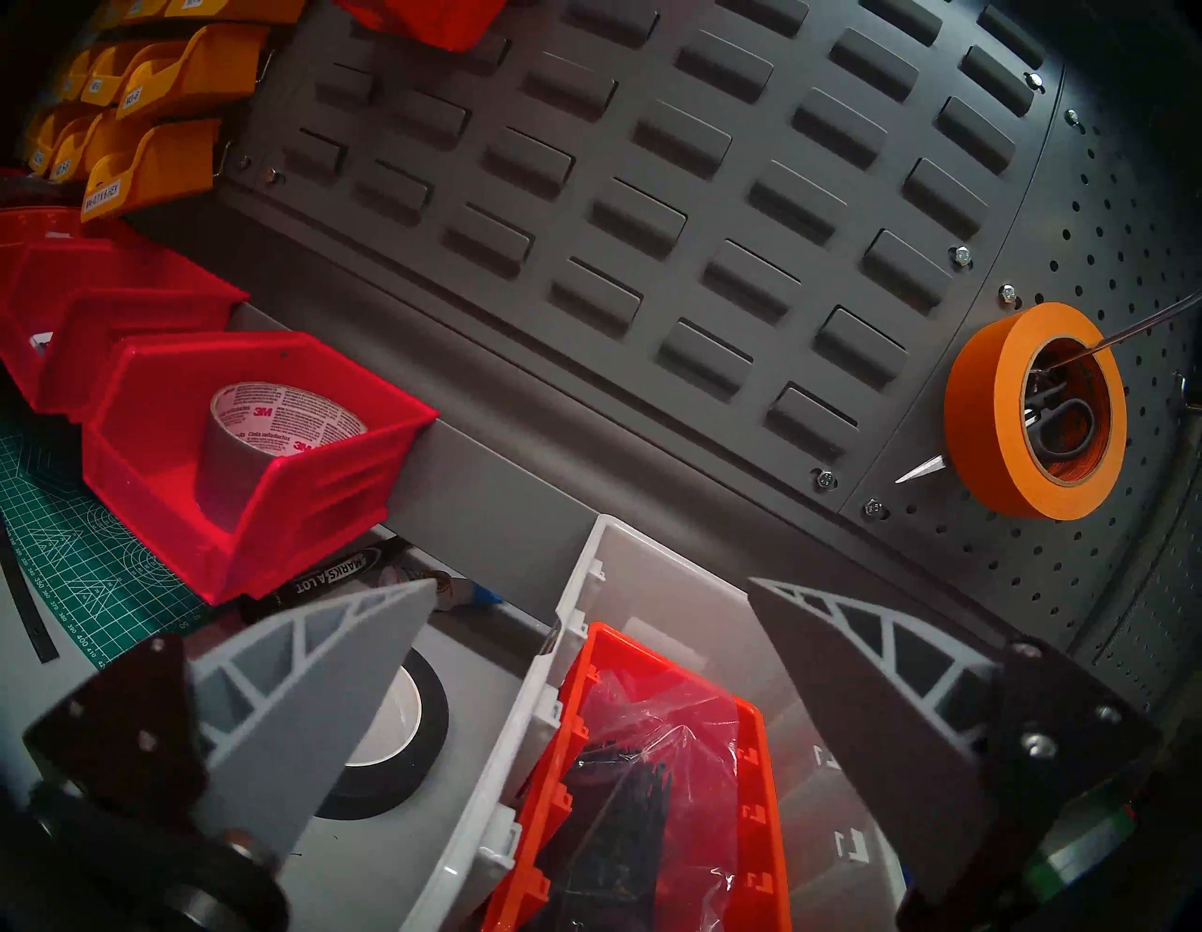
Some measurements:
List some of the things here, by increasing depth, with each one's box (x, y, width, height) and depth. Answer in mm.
- red plastic bin: [83, 332, 355, 272]; 179 mm
- black tape roll: [316, 649, 133, 171]; 191 mm
- gray duct tape roll: [194, 382, 173, 149]; 224 mm

